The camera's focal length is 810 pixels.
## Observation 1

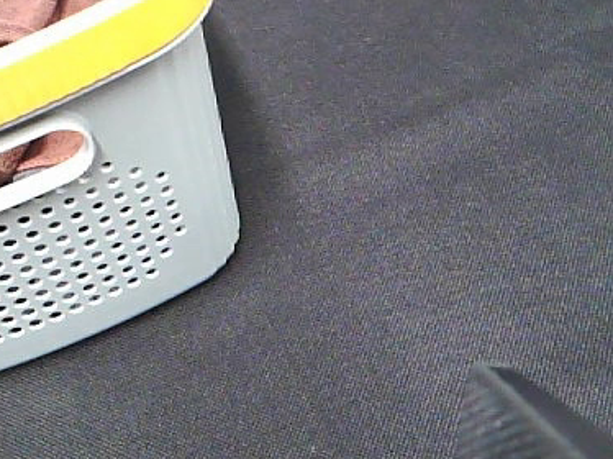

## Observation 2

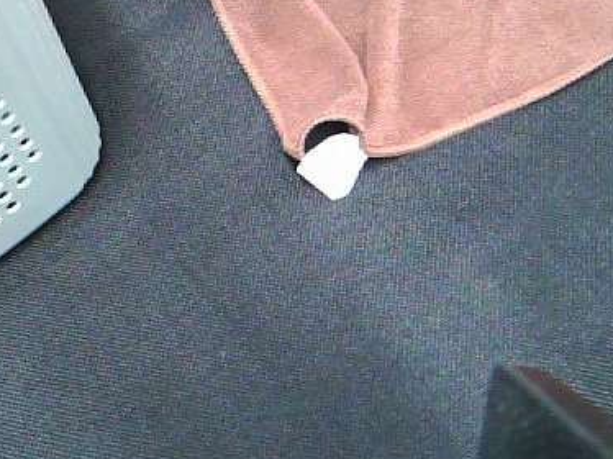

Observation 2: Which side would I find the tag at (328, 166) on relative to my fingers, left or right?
right
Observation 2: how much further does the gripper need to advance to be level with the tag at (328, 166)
25.4 cm
